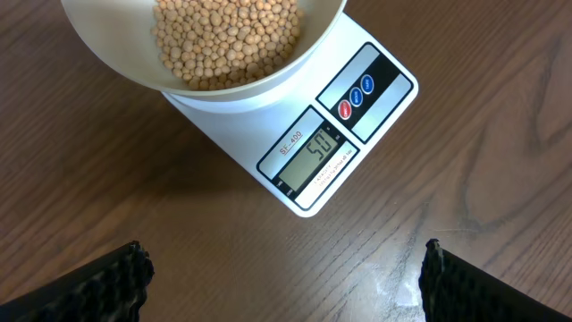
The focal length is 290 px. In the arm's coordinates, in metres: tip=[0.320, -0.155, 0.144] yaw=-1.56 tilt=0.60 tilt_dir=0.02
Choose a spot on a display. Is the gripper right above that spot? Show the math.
Display: pixel (318, 148)
Spot straight below the gripper: (287, 226)
Gap right in the image: about 0.024 m
Gap up in the image: about 0.064 m
Image right, in the arm's axes = (cos(yaw), sin(yaw)) = (cos(-1.56), sin(-1.56)) = (0.011, -1.000)
Image up, in the arm's axes = (-sin(yaw), cos(yaw)) = (1.000, 0.011)
Move = gap right * image right + gap up * image up = 0.024 * (0.011, -1.000) + 0.064 * (1.000, 0.011) = (0.064, -0.023) m
Target = tip + move = (0.320, -0.155) + (0.064, -0.023) = (0.384, -0.178) m
Distance to move = sqrt(0.064^2 + (-0.023)^2) = 0.068 m
Lined up (within 0.02 m)? 0.068 >= 0.02, so no
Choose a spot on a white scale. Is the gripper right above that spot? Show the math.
White scale: pixel (298, 141)
Spot straight below the gripper: (287, 226)
Gap right in the image: about 0.008 m
Gap up in the image: about 0.069 m
Image right, in the arm's axes = (cos(yaw), sin(yaw)) = (cos(-1.56), sin(-1.56)) = (0.011, -1.000)
Image up, in the arm's axes = (-sin(yaw), cos(yaw)) = (1.000, 0.011)
Move = gap right * image right + gap up * image up = 0.008 * (0.011, -1.000) + 0.069 * (1.000, 0.011) = (0.069, -0.007) m
Target = tip + move = (0.320, -0.155) + (0.069, -0.007) = (0.389, -0.162) m
Distance to move = sqrt(0.069^2 + (-0.007)^2) = 0.069 m
Lined up (within 0.02 m)? 0.069 >= 0.02, so no
